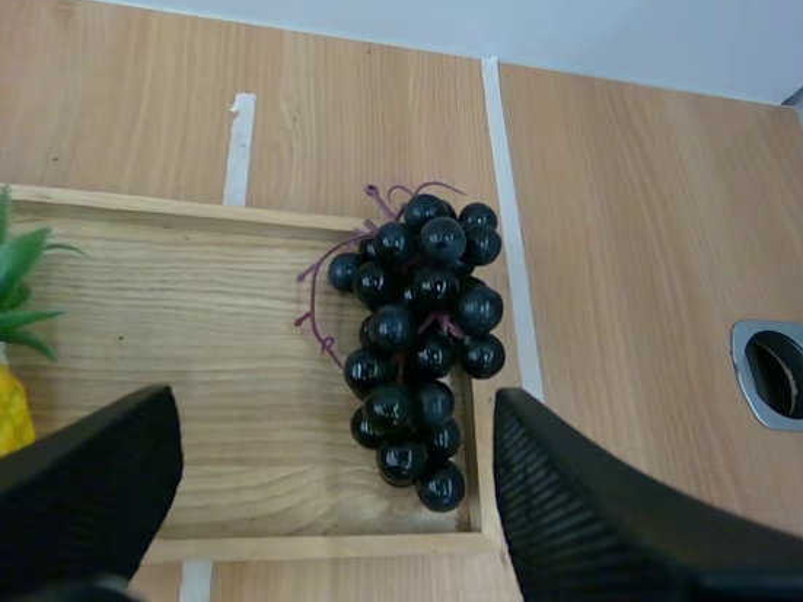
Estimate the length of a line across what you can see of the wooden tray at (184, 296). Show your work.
Actual span ≈ 15.7 cm
Opposite edges: (255, 210), (255, 559)
Apparent span = 559 - 210 = 349 px
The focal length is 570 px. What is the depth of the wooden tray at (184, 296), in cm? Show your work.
Distance from the camera = focal length * actual span / apparent span = 570 * 15.7 / 349 = 25.6 cm
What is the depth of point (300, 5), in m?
0.357
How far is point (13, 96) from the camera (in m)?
0.310
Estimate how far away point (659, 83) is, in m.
0.433
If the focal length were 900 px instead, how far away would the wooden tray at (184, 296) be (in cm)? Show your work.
Distance from the camera = focal length * actual span / apparent span = 900 * 15.7 / 349 = 40.5 cm
